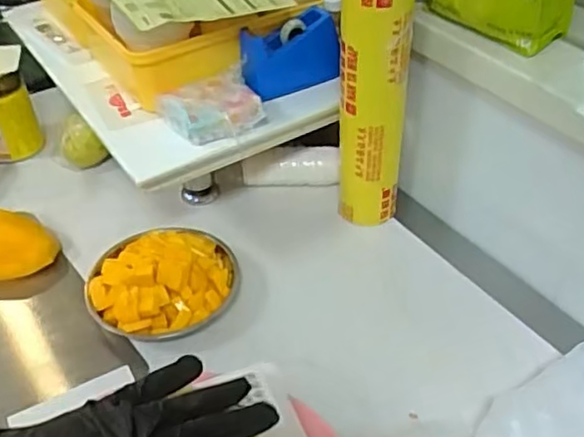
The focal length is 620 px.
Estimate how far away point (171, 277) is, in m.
0.749
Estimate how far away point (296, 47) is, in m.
0.815
